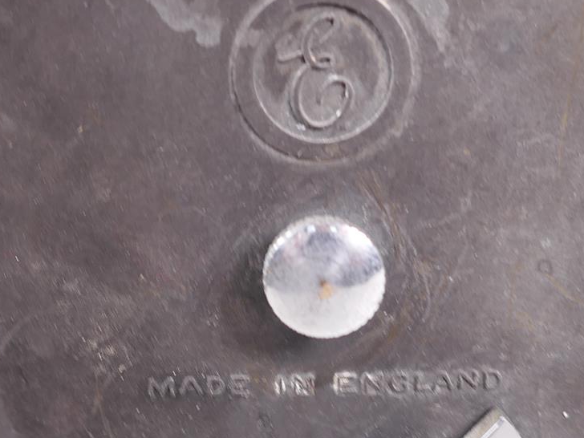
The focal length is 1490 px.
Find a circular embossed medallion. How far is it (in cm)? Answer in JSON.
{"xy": [322, 70], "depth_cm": 11.7}
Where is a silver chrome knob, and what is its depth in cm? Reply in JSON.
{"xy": [324, 277], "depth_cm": 11.5}
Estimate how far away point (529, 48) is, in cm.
11.6
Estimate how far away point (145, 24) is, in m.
0.12
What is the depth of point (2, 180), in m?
0.12
